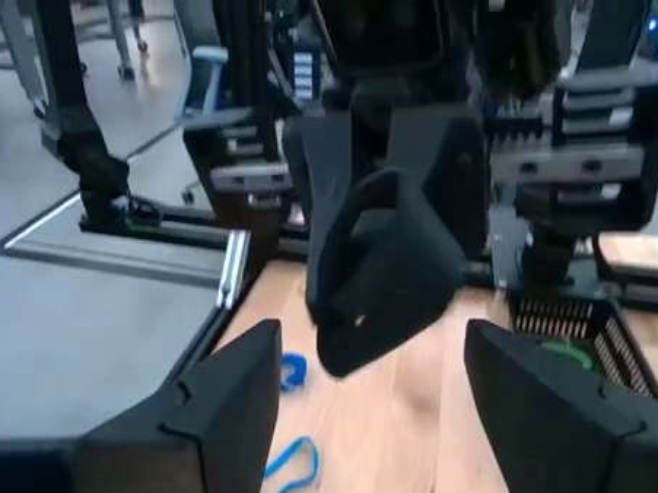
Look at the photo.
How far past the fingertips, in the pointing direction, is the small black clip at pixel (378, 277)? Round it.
0.02 m

